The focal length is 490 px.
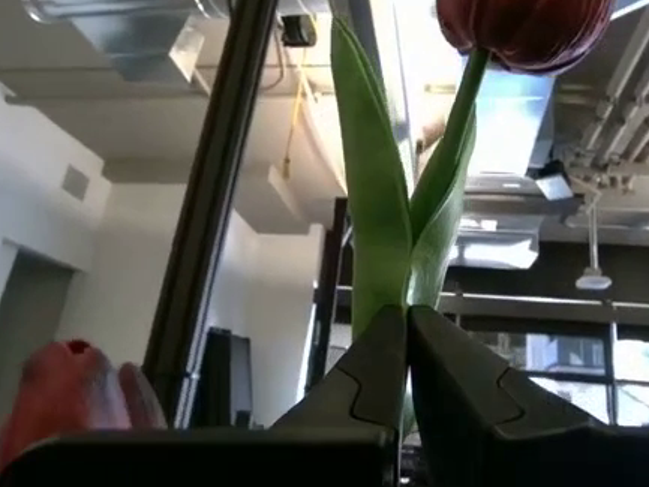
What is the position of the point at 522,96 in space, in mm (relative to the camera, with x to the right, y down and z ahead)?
(887, -658, 2102)

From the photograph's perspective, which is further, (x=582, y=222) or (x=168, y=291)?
(x=582, y=222)

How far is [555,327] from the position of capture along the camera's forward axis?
4.360m

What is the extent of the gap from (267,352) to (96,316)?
1512mm

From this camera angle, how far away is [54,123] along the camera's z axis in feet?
13.592

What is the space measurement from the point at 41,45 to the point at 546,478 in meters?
3.900

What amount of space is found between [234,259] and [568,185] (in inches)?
127.50

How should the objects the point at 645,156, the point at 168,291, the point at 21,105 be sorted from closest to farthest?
the point at 168,291
the point at 645,156
the point at 21,105

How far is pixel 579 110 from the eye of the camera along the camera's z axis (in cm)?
275.2

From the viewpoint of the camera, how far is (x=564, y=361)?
4.241 meters

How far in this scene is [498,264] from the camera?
4.347 meters

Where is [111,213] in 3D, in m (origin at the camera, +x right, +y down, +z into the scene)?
(-1.893, -0.269, 4.546)

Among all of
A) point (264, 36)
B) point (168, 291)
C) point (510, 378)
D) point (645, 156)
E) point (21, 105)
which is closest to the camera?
point (510, 378)

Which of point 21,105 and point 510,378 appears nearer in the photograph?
point 510,378

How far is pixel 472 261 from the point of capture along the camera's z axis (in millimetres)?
4402

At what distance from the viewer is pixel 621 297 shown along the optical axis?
422.9 cm

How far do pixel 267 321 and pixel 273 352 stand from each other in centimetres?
32.9

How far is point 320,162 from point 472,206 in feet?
4.354

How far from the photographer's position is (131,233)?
4.413 meters

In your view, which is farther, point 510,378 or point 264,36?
point 264,36

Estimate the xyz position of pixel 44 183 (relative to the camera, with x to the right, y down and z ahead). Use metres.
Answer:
(-2.219, -0.477, 4.076)

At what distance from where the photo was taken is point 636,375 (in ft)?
13.260

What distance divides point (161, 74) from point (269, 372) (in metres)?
3.012
